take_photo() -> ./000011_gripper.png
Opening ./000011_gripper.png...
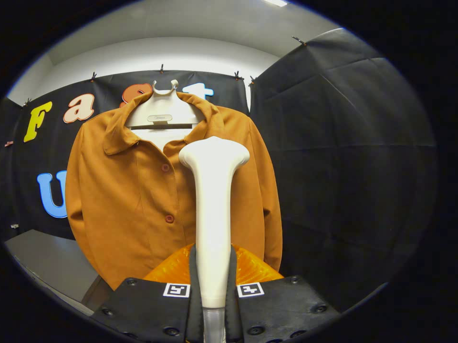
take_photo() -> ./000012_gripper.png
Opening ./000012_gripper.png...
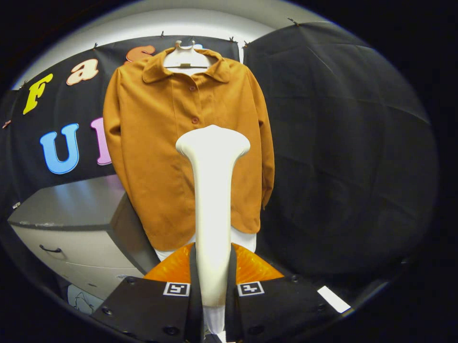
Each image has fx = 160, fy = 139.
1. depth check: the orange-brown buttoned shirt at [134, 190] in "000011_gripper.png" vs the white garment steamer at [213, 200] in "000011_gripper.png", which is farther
The orange-brown buttoned shirt.
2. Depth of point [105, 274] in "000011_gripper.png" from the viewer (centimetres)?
16.6 centimeters.
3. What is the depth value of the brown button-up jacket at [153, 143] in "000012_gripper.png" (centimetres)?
32.2 centimeters.
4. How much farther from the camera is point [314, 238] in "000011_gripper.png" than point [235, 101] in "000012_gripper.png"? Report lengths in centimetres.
18.5 centimeters.
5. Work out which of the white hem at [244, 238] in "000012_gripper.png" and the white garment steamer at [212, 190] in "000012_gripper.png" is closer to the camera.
The white garment steamer.
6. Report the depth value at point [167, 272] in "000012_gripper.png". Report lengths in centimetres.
7.5 centimeters.
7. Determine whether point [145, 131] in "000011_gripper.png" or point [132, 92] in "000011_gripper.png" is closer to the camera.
Point [145, 131] in "000011_gripper.png".
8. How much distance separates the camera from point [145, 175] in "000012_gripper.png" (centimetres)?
32.3 centimeters.
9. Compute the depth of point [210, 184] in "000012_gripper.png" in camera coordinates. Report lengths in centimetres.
12.6 centimeters.
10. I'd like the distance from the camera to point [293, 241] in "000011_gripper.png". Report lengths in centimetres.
65.1 centimeters.
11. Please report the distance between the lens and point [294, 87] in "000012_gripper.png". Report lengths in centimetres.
67.1 centimeters.
